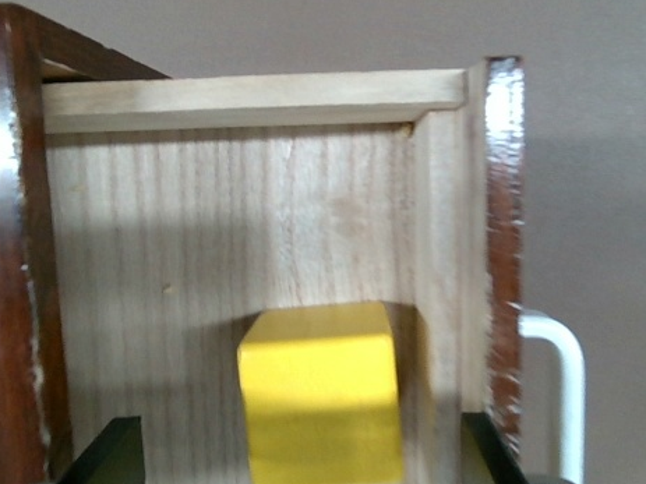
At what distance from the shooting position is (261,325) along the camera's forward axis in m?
0.170

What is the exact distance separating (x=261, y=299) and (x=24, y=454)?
0.260 feet

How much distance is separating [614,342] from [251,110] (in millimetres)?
281

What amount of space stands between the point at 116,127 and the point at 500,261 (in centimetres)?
11.6

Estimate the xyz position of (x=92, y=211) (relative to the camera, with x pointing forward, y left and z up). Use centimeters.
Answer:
(18.0, 7.6, 1.0)

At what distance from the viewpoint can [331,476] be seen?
160 mm

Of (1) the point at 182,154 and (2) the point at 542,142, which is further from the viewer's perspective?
(2) the point at 542,142

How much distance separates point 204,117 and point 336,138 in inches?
1.68

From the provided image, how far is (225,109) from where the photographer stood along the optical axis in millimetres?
145

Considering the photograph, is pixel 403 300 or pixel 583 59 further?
pixel 583 59

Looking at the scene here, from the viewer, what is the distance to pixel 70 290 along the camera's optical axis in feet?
0.603

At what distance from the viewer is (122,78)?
0.169 m

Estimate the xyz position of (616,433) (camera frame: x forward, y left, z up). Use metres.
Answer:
(0.331, -0.182, -0.119)

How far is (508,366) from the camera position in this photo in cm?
13.6

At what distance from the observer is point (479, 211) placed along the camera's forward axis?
132 millimetres

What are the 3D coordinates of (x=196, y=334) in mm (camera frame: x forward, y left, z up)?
(186, 43, -31)

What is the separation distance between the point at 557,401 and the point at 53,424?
6.18 inches

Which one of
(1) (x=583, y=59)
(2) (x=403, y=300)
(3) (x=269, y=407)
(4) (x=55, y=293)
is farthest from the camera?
(1) (x=583, y=59)

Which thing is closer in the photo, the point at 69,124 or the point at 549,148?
the point at 69,124

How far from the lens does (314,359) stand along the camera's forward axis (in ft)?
0.509

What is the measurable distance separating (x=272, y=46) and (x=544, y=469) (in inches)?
12.04

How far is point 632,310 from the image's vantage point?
32.0 centimetres

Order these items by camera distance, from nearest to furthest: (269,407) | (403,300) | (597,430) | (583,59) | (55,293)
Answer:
(55,293)
(269,407)
(403,300)
(583,59)
(597,430)
